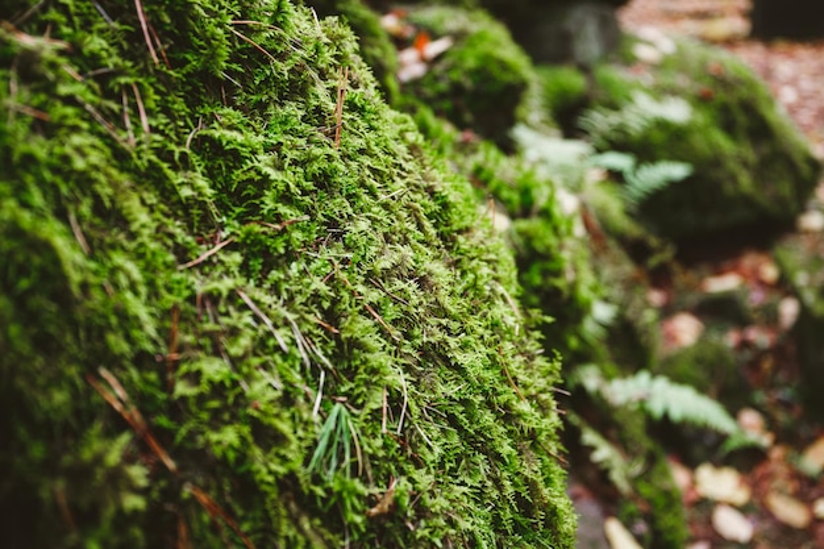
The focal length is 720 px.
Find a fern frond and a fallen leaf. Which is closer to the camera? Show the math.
Fern frond: pixel (670, 402), depth ≈ 99.4 cm
Fallen leaf: pixel (721, 485), depth ≈ 109.7 cm
Comparison: 99.4 < 109.7
Answer: fern frond
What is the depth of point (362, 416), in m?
0.549
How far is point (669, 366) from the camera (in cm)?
117.6
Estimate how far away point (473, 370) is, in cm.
60.8
